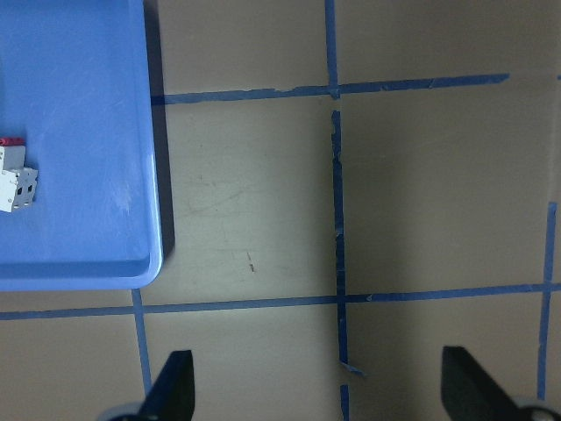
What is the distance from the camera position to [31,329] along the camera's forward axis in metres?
0.489

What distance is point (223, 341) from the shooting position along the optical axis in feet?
1.609

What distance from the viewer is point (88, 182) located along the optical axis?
0.454 meters

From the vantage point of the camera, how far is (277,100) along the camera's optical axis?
0.437 metres

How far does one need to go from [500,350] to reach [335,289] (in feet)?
0.706

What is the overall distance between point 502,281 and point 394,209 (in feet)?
0.513

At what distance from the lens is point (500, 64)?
1.404 ft

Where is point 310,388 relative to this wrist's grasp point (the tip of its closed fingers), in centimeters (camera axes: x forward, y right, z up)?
(34.1, 2.2, -15.9)

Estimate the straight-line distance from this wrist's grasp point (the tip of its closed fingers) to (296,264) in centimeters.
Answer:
31.1

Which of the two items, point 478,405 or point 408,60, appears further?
point 408,60

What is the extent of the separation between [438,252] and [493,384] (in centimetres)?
37.0

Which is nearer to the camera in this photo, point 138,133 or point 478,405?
point 478,405

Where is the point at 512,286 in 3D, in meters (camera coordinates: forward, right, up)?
(0.475, 0.268, -0.087)

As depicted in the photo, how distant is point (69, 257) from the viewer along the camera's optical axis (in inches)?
18.52

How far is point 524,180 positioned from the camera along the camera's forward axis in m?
0.451

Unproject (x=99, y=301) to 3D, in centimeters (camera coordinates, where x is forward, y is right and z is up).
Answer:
(48.1, -21.7, -10.5)

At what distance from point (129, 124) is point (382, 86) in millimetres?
276

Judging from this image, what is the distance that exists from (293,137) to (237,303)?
0.204 metres

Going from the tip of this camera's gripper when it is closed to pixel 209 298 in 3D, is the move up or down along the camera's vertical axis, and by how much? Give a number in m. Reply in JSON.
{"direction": "down", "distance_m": 0.045}

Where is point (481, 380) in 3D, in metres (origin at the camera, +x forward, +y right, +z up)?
(0.119, 0.058, -0.049)

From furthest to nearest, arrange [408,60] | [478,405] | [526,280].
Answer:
[526,280], [408,60], [478,405]

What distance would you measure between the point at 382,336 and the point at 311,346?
86mm

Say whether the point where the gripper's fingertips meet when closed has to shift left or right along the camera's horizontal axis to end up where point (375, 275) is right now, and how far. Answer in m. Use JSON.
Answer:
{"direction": "right", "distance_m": 0.095}

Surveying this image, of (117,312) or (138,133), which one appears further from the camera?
(117,312)

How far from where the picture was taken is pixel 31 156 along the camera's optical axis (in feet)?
1.472

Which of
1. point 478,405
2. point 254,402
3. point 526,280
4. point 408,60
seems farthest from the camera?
point 254,402

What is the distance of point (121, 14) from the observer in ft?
1.377
